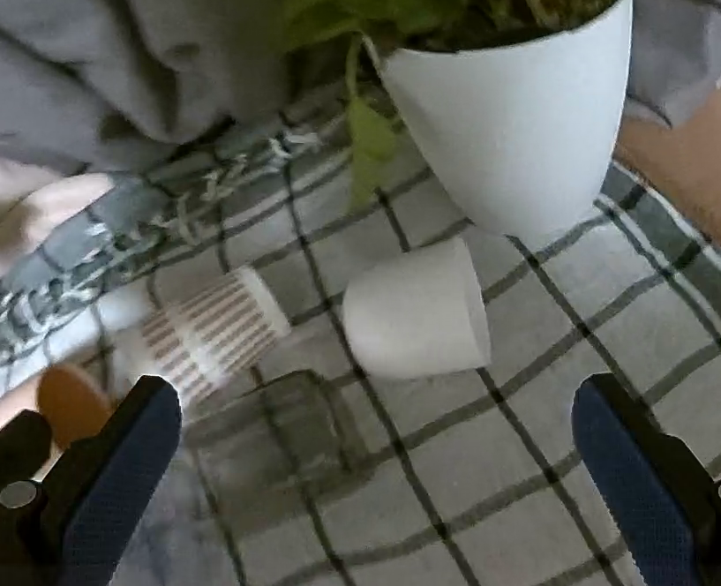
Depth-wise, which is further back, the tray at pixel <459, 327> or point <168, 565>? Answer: I can't find the tray in this picture.
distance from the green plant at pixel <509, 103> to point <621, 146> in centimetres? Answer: A string stretched from the green plant at pixel <509, 103> to point <621, 146> would measure 16.5 cm.
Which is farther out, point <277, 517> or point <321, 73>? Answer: Of point <277, 517> and point <321, 73>, the one with the larger depth is point <321, 73>.
